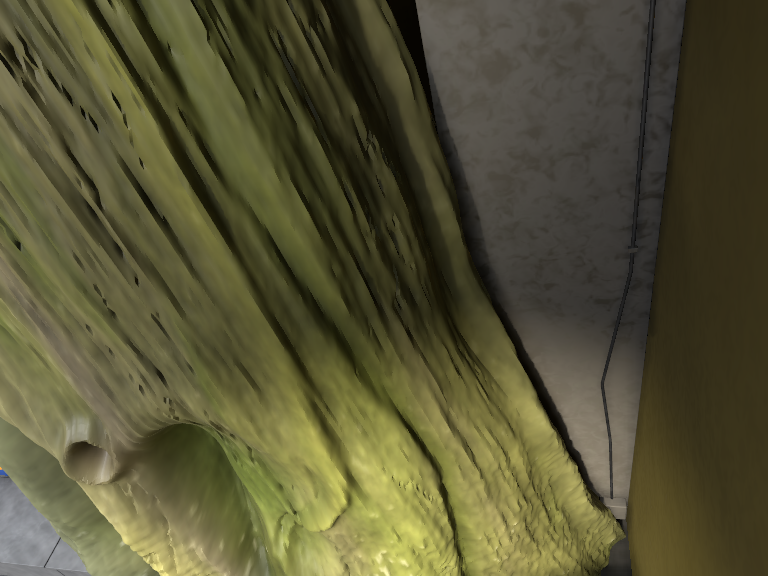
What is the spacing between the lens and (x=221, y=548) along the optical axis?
1.301 metres

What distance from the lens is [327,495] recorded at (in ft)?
3.732

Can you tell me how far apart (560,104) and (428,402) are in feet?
1.805

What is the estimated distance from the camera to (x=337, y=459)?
1072 millimetres

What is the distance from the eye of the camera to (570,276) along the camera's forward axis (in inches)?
45.43

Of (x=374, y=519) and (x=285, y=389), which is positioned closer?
(x=285, y=389)

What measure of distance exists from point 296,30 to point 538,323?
0.765 m

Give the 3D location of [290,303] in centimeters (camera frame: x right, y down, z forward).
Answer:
(-13.5, 2.2, 88.5)

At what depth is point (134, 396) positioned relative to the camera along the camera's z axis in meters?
0.968

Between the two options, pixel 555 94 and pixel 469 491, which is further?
pixel 469 491

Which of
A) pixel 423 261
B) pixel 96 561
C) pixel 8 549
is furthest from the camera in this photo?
pixel 8 549

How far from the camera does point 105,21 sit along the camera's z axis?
64.0 centimetres

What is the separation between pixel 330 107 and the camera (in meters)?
0.808

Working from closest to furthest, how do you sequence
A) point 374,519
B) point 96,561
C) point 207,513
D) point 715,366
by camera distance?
point 715,366 < point 374,519 < point 207,513 < point 96,561

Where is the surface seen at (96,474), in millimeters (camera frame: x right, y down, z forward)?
(-500, 324, 1068)

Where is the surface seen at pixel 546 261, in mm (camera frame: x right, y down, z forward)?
(301, -49, 1139)

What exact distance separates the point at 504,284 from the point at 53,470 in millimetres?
1039

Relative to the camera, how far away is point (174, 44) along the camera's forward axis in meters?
0.683

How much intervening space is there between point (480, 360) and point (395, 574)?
1.688ft

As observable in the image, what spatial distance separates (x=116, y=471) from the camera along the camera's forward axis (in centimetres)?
106.5

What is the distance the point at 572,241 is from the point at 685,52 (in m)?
0.369

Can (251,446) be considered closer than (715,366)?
No

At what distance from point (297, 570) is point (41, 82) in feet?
3.496
